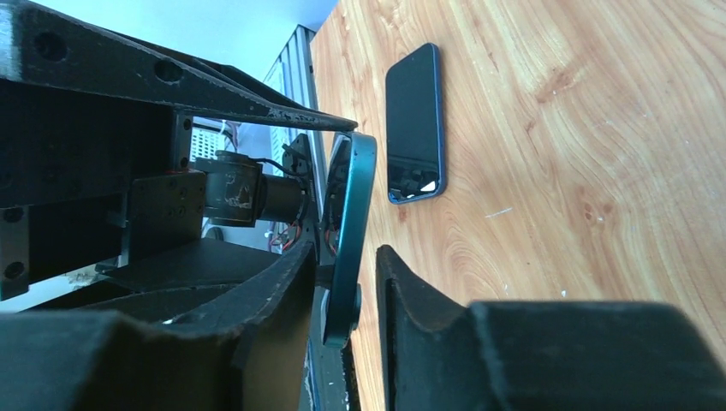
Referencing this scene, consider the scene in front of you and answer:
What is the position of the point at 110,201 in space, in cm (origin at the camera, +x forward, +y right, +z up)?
(15.9, -10.9, 0.1)

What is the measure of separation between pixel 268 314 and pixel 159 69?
3.94 inches

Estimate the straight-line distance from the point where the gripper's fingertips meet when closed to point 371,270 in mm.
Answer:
245

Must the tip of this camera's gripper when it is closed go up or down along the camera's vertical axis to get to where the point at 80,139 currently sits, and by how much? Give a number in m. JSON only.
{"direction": "up", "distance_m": 0.041}

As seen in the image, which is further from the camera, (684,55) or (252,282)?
(684,55)

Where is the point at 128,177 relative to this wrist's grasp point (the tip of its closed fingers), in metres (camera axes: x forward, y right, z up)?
(0.004, -0.091, 0.029)

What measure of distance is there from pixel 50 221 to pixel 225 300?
0.339ft

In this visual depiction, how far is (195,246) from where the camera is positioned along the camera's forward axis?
0.20m

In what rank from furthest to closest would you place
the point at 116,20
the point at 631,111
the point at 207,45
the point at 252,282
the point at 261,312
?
the point at 207,45 → the point at 116,20 → the point at 631,111 → the point at 252,282 → the point at 261,312

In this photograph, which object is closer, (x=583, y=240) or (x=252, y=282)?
(x=252, y=282)

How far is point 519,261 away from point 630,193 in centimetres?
8.0

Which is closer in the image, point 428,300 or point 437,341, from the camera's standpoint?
point 437,341

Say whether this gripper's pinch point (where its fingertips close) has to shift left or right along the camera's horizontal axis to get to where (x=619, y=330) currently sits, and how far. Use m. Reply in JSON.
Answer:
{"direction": "right", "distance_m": 0.029}

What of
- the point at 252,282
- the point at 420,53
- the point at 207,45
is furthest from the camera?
the point at 207,45

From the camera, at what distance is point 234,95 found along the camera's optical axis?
14.1 cm

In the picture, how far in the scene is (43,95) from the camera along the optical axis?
0.12m

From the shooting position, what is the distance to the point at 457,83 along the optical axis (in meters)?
0.32

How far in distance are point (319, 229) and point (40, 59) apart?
1.262 ft

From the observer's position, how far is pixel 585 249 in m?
0.22

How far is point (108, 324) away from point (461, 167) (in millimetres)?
299

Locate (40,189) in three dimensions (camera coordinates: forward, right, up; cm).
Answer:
(12.1, -10.6, 0.5)

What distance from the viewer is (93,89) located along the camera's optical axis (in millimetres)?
114

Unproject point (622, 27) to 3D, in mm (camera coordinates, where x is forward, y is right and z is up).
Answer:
(222, 161, 107)

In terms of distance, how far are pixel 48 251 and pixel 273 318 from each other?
0.384 feet

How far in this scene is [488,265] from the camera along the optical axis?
0.28m

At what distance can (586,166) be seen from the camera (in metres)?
0.23

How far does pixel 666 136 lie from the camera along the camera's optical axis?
0.649 feet
